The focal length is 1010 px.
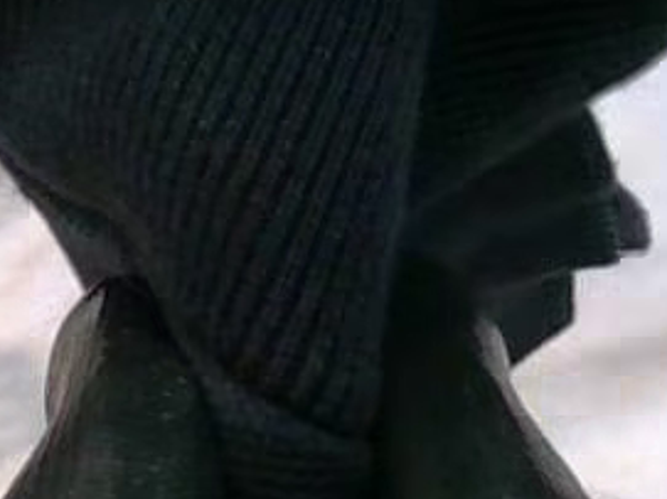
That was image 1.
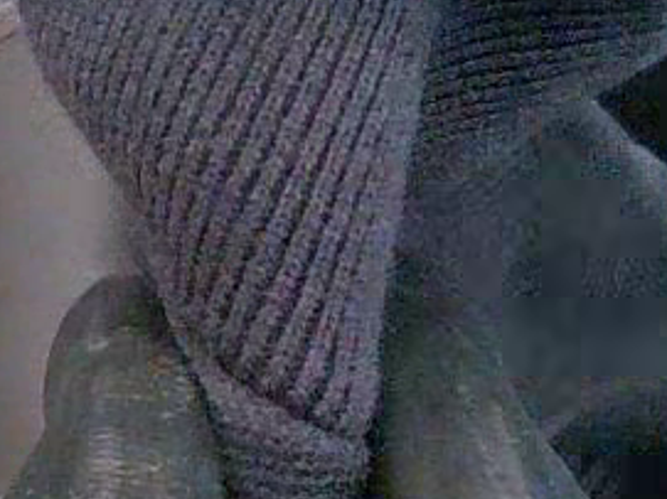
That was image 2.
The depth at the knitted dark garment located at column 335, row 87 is 6.9 cm.
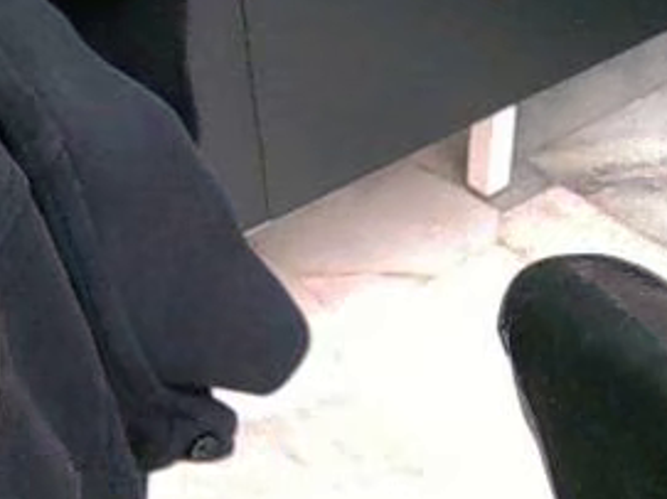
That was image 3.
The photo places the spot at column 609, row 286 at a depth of 9.1 cm.
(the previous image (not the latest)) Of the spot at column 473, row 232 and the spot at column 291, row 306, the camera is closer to the spot at column 291, row 306.
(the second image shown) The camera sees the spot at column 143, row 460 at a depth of 6.1 cm.
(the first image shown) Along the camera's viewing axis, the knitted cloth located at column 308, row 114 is 6.6 cm out.
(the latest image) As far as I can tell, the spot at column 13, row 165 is 16.4 cm from the camera.
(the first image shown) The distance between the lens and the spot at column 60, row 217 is 8.2 cm.
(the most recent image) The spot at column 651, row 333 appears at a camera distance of 8.2 cm.
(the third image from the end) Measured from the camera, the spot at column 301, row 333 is 6.5 cm away.
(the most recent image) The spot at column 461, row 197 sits 129.2 cm from the camera.
